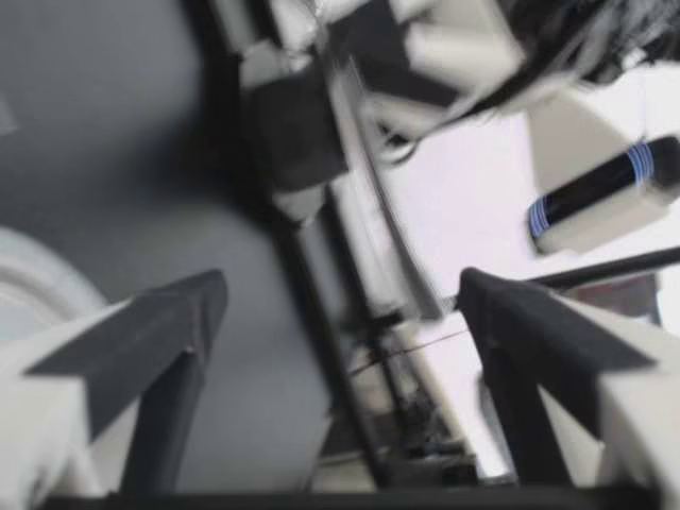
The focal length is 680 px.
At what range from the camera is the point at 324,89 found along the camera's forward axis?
700 mm

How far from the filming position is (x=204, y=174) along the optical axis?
2.025ft

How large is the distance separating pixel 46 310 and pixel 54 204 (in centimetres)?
7.2

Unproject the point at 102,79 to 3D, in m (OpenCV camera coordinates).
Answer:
(-0.193, -0.129, 0.504)

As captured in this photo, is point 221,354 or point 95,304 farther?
point 221,354

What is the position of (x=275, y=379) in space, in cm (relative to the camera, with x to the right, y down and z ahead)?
(-8.3, 12.5, 65.9)

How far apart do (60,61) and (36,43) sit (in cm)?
2.1

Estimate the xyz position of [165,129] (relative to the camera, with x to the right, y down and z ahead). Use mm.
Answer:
(-165, -103, 571)

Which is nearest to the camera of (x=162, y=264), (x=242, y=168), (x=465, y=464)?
(x=162, y=264)

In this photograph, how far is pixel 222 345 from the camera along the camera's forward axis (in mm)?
578

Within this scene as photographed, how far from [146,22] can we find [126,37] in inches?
1.55

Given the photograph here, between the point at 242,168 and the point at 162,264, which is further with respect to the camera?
the point at 242,168

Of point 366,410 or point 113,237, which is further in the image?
point 366,410

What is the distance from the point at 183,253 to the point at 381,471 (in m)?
0.468

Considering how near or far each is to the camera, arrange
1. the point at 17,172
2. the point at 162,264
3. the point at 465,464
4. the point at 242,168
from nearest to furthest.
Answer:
the point at 17,172
the point at 162,264
the point at 242,168
the point at 465,464

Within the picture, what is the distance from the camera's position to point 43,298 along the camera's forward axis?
0.392 m

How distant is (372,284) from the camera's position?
101.8 cm

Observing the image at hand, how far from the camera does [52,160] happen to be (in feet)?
1.420

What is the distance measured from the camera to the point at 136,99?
540mm

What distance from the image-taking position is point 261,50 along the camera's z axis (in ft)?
2.458

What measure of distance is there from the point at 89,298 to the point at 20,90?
0.136m

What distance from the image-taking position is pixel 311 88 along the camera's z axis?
70.1 cm

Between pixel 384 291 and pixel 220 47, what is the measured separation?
0.481 metres
